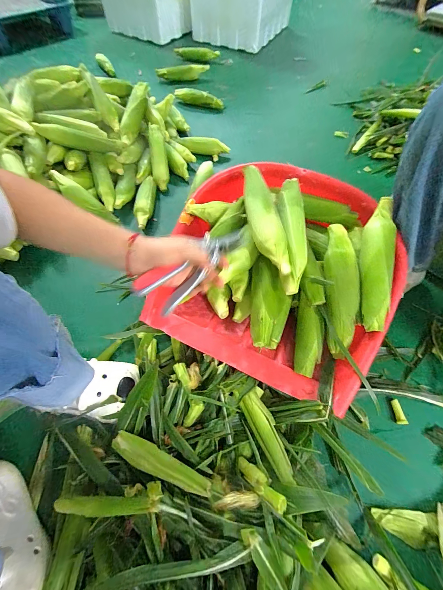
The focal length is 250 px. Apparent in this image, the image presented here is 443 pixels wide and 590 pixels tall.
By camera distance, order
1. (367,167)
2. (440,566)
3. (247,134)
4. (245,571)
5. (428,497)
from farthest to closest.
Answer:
(247,134)
(367,167)
(428,497)
(440,566)
(245,571)

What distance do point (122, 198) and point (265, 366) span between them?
0.674 m

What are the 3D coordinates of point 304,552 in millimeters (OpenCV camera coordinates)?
(109, 335, 328)

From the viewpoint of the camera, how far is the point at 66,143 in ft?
2.630

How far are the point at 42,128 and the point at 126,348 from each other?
734 millimetres

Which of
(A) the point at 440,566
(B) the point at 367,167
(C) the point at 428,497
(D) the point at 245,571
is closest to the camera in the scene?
(D) the point at 245,571

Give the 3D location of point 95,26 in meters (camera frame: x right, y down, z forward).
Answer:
(-0.805, -1.714, 1.606)

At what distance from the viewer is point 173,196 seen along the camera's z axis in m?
0.884

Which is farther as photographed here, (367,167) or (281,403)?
(367,167)

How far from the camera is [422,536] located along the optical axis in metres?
0.437

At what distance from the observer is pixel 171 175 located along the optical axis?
3.043 ft

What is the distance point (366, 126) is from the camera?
1060 mm

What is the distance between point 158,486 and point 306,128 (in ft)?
4.265

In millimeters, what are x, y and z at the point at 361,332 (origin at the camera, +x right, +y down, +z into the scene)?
(262, 71, 473)

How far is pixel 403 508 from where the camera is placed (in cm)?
45.7

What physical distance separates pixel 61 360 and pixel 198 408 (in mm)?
243

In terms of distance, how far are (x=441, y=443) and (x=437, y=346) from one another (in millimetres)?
214

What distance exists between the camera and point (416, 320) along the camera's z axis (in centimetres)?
64.1

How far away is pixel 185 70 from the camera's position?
1.247 metres

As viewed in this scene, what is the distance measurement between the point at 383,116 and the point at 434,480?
1.221 metres

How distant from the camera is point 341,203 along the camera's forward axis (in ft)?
1.802

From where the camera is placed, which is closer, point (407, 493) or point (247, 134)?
point (407, 493)

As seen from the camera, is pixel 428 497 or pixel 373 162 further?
pixel 373 162
